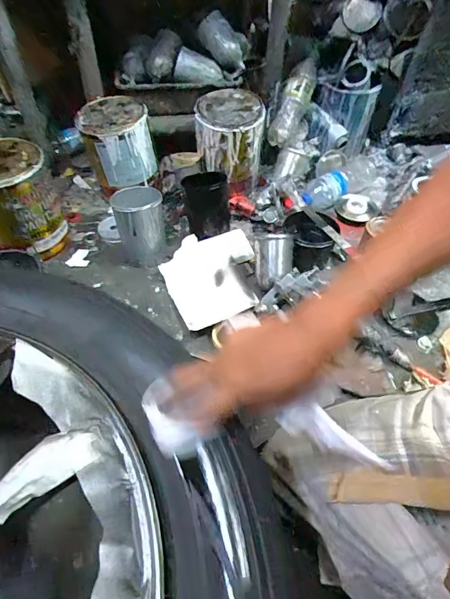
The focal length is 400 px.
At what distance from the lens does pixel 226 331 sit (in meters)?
0.795

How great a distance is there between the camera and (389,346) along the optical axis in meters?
0.766

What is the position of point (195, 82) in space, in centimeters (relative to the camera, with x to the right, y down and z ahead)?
(-7.2, -53.8, 100.2)

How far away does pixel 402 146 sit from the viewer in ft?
3.856

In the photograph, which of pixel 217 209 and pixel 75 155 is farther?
pixel 75 155

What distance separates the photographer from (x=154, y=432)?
0.381m

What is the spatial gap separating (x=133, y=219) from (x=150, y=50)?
17.32 inches

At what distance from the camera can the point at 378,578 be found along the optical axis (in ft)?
1.305

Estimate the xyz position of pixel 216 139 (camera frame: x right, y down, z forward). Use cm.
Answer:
(-2.0, -37.0, 93.6)

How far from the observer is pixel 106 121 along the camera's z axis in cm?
89.8

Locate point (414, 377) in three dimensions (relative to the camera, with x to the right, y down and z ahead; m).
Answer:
(0.348, 0.143, 0.744)

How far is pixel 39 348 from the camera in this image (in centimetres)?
43.9

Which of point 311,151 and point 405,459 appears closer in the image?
point 405,459

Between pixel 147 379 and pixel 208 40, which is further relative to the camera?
pixel 208 40

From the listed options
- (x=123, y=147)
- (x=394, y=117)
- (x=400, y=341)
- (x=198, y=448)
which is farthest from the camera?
(x=394, y=117)

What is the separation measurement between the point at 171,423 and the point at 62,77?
3.392 feet

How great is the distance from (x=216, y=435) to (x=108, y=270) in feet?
1.968

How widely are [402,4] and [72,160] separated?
0.932m

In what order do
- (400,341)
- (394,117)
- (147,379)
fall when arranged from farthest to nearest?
1. (394,117)
2. (400,341)
3. (147,379)

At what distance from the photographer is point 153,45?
0.937 m

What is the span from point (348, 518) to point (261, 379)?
170 mm

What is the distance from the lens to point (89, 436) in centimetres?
37.3

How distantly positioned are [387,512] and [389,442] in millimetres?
93
